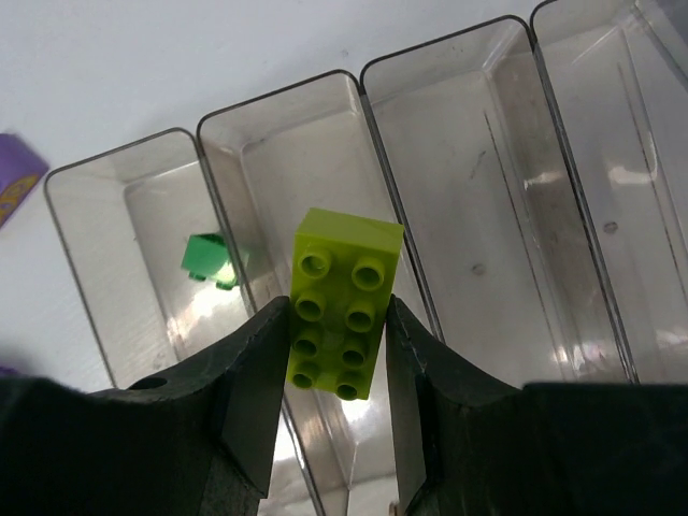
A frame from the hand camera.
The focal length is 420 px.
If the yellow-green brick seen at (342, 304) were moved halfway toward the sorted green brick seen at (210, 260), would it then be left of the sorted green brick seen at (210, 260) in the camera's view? no
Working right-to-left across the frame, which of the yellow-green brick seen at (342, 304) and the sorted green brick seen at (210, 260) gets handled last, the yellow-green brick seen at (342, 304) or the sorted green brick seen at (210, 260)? the sorted green brick
